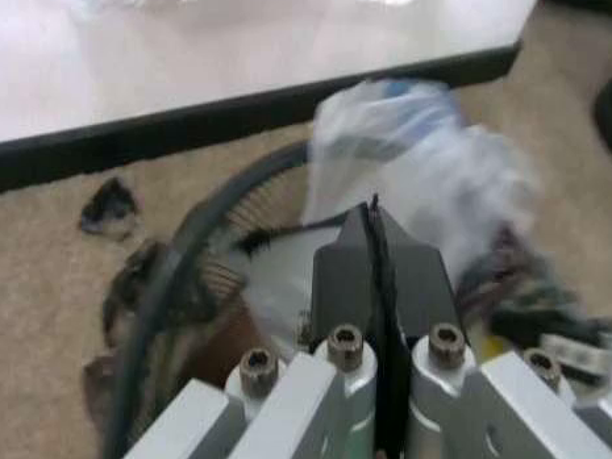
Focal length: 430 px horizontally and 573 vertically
The distance between the lens and the spot at (x=241, y=153) is 55.6 centimeters.
Looking through the camera, the spot at (x=88, y=180) is about 49.9 centimeters away.
The distance from the camera to the spot at (x=394, y=46) is 58.3 centimeters.
The distance separating the spot at (x=74, y=246) and the spot at (x=71, y=293) is roughly 4.2 centimeters.
